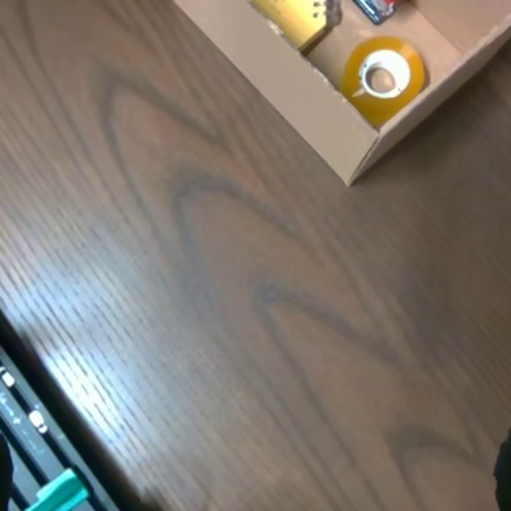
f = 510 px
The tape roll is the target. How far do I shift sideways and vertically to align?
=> right 9.6 cm and up 5.8 cm
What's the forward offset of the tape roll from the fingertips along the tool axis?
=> approximately 31.8 cm
